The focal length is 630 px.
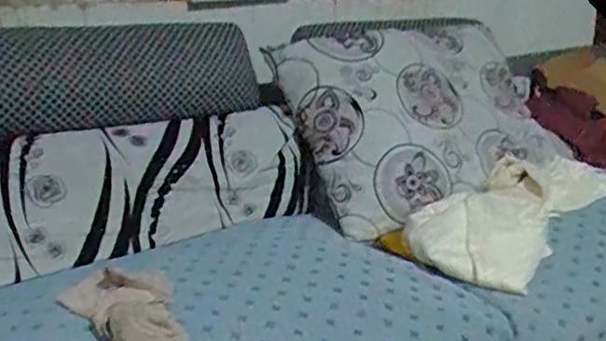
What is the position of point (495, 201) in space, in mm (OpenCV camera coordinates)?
(415, 67, 1352)

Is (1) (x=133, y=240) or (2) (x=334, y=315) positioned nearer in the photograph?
(2) (x=334, y=315)

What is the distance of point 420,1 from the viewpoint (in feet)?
7.541

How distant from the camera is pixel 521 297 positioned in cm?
119.0

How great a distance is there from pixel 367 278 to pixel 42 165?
2.120ft

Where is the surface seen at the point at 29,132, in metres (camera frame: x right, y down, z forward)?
(-0.534, -0.074, 1.226)

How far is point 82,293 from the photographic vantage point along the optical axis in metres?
1.055

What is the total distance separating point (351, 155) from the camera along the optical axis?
1.464m

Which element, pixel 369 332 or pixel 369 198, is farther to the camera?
pixel 369 198

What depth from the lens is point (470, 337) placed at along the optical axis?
1.082 m

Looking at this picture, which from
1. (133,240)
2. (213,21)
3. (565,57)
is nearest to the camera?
(133,240)

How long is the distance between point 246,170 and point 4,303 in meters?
0.580

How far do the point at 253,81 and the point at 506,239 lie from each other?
89.5cm

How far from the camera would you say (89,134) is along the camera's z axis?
125.7cm

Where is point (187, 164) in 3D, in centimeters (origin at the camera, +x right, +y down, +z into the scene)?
(-25.9, -1.4, 141.1)

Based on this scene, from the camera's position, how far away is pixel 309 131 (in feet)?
4.864

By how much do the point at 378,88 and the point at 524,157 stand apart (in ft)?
1.335

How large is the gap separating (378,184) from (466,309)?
401 mm

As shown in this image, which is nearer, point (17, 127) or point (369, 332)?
point (369, 332)

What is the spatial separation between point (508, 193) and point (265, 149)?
56.8 cm

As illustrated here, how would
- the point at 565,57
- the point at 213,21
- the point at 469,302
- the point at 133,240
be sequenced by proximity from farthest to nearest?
the point at 565,57
the point at 213,21
the point at 133,240
the point at 469,302

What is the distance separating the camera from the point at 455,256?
1260 millimetres

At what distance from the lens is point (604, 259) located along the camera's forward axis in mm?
1277
